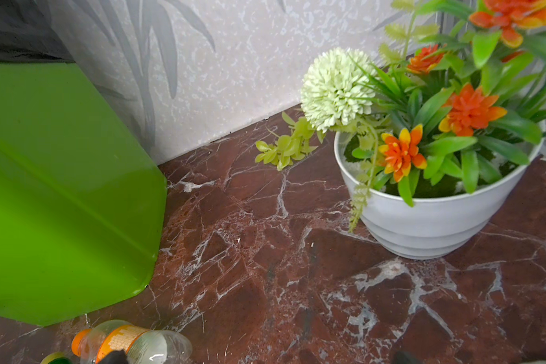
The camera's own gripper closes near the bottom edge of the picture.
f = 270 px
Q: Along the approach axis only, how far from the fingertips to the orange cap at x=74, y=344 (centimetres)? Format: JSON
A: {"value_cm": 15.4}
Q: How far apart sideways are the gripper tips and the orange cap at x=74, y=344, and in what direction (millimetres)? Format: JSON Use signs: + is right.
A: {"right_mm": -210}
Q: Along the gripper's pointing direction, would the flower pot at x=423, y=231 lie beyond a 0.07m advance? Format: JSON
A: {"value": true}
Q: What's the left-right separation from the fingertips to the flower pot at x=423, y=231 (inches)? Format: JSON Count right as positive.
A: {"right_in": 5.0}
